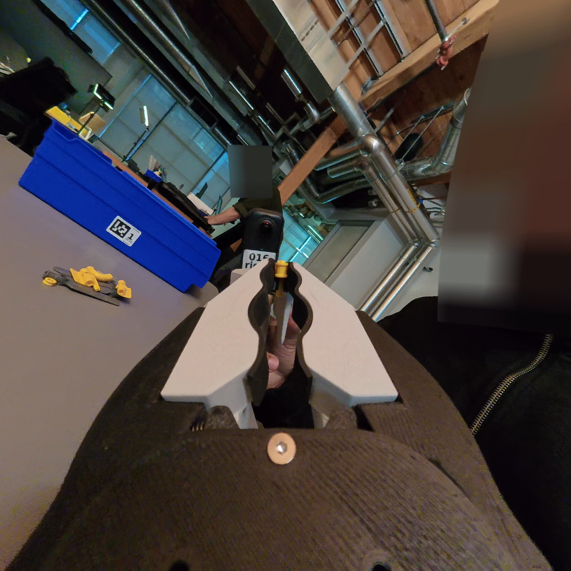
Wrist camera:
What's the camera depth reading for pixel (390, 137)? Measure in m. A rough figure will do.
Roughly 3.2 m
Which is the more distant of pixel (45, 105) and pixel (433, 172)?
Pixel (433, 172)
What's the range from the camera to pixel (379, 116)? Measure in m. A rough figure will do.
Roughly 3.0 m
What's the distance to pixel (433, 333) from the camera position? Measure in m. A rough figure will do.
Roughly 0.3 m
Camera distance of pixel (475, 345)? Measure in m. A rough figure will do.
Roughly 0.3 m
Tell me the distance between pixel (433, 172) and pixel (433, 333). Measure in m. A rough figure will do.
Roughly 2.7 m
